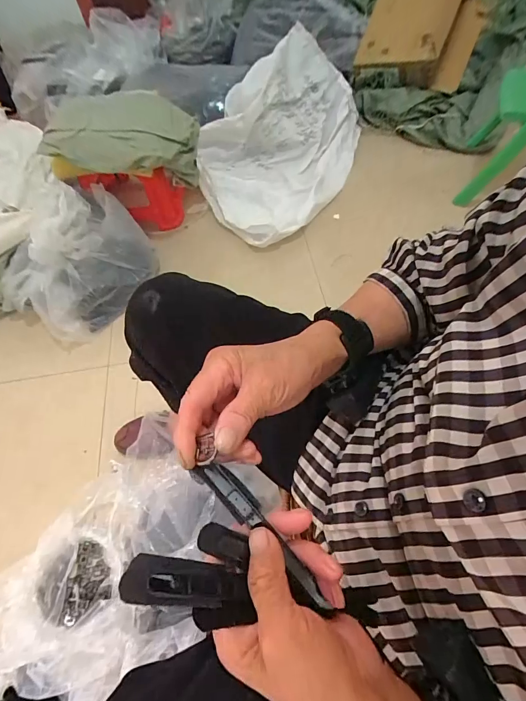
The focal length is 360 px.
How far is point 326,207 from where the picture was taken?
3.872 ft

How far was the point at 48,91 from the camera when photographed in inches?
61.16

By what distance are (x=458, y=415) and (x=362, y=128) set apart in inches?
56.40

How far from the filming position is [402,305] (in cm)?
34.9

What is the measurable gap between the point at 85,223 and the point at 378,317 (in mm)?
952

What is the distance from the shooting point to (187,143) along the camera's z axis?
3.362 ft

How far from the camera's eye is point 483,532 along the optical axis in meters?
0.190

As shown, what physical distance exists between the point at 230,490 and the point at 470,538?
0.139 metres

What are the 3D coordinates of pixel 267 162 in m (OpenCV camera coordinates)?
(0.018, -0.695, 1.315)

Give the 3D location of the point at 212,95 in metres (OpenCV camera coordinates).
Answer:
(-0.179, -0.898, 1.258)

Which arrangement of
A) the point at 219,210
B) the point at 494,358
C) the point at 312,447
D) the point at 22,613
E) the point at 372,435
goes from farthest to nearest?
the point at 219,210 → the point at 22,613 → the point at 312,447 → the point at 372,435 → the point at 494,358

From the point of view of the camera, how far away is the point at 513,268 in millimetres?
218

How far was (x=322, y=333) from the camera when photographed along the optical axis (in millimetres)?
308

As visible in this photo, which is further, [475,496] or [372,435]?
[372,435]

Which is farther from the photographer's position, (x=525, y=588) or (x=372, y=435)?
(x=372, y=435)

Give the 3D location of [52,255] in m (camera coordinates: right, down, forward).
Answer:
(-0.581, -0.261, 0.986)

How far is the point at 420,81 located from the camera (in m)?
1.314

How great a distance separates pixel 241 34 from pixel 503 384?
179.6cm

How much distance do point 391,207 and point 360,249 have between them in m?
0.198

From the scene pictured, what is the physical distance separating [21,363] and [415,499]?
1.094 m

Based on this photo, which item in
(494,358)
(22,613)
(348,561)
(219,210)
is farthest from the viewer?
(219,210)

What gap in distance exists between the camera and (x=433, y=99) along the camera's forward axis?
4.257 ft

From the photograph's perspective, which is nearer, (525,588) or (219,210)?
(525,588)
